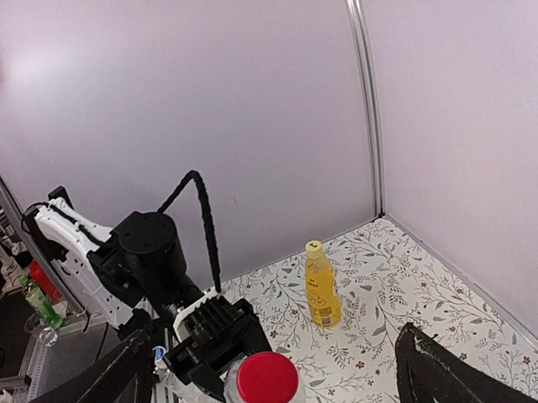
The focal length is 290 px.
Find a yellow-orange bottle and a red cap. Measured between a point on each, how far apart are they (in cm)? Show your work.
Yellow-orange bottle: at (322, 293), depth: about 52.5 cm
Red cap: at (266, 378), depth: about 12.0 cm
Offset across the image: about 13.8 cm
Depth offset = 52.5 - 12.0 = 40.5 cm
Straight-line distance = sqrt(offset across the image^2 + depth offset^2) = sqrt(13.8^2 + 40.5^2) = 42.8 cm
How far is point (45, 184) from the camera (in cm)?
57.1
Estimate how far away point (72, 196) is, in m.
0.609
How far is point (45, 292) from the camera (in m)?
0.790
